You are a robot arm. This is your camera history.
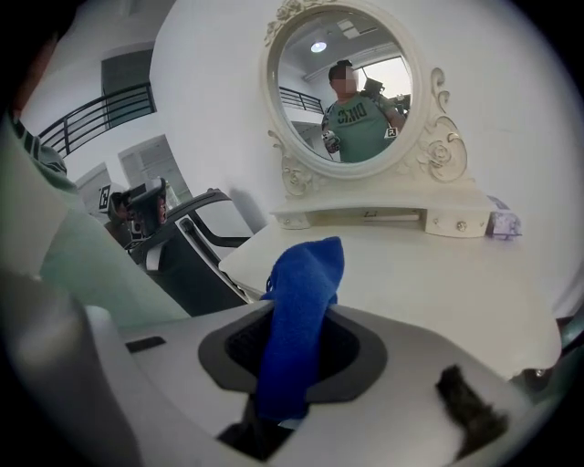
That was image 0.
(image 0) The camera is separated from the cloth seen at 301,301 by 83mm.
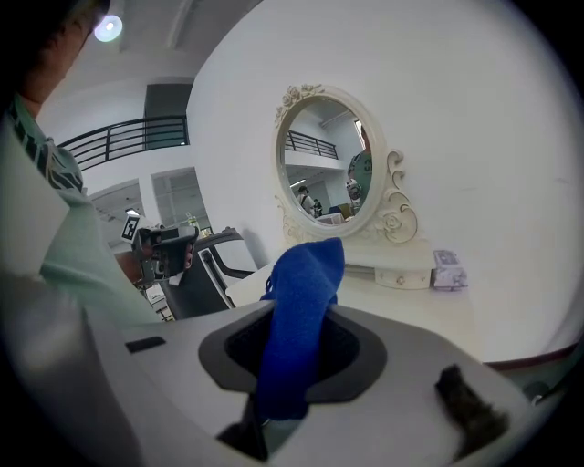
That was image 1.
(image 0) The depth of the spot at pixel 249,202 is 928mm.
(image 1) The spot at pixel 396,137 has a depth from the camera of 312mm.
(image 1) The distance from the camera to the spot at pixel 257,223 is 1058mm.
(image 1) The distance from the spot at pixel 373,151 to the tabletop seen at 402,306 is 475mm.
